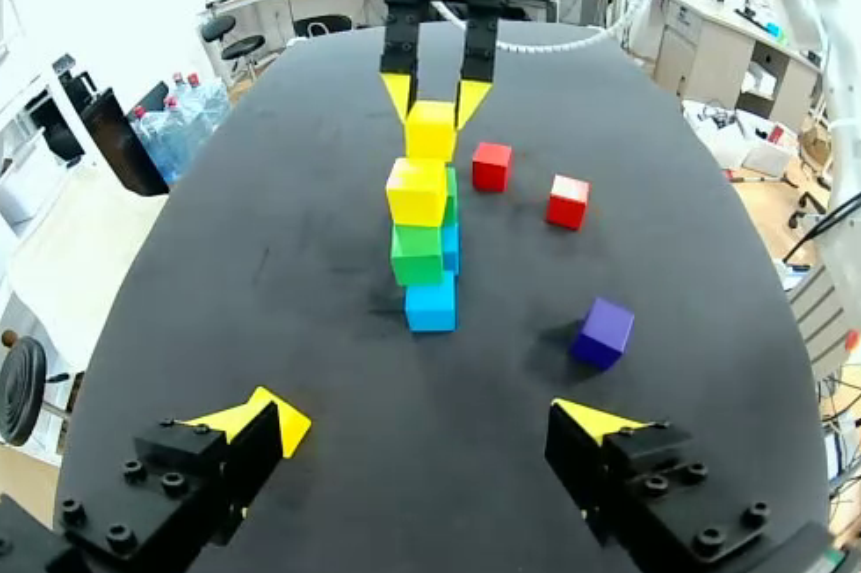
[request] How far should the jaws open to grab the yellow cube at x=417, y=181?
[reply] 3.3 centimeters
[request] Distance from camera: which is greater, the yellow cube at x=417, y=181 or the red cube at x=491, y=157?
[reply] The red cube
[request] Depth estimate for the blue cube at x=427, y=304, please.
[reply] 22.8 centimeters
